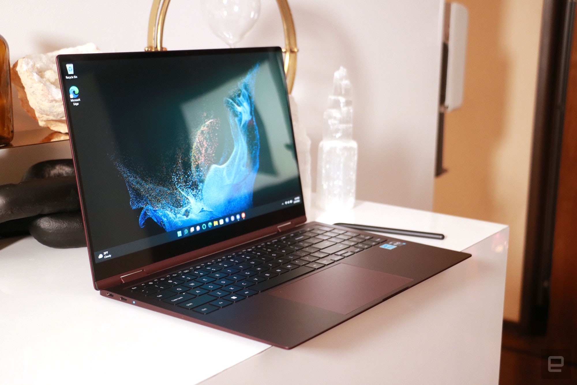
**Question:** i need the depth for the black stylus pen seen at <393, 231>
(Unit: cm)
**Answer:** Depth: 95.9 centimeters.

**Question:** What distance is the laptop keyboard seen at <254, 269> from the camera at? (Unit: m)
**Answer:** I'd say 0.813 meters.

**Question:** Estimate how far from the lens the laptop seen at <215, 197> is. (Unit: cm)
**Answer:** Maybe 88.1 centimeters.

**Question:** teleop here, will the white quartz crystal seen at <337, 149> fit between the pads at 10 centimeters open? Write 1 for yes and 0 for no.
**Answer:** 1

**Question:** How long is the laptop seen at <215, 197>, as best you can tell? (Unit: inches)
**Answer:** About 15.4 inches.

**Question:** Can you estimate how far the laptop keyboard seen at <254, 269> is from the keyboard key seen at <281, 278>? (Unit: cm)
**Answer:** approx 3.8 centimeters

